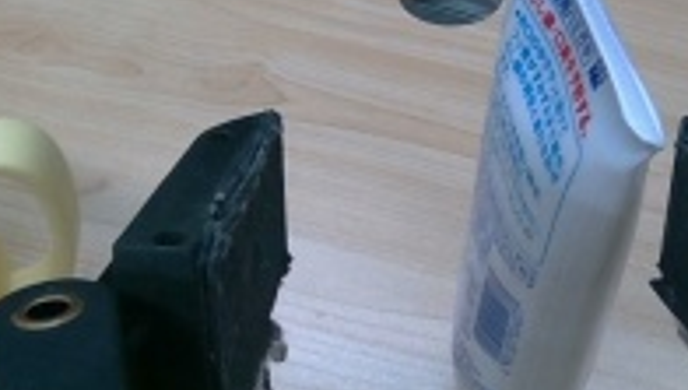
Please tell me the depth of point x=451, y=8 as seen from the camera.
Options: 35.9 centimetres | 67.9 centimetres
35.9 centimetres
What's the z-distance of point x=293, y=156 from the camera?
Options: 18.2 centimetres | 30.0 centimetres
30.0 centimetres
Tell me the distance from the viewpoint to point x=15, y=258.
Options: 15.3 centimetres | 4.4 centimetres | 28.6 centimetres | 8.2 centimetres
28.6 centimetres
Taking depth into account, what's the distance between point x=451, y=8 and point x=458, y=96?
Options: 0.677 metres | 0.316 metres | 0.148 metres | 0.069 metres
0.069 metres
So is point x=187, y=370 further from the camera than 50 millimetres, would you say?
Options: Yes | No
Yes
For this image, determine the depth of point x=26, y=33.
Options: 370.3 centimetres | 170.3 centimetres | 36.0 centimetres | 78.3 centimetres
36.0 centimetres
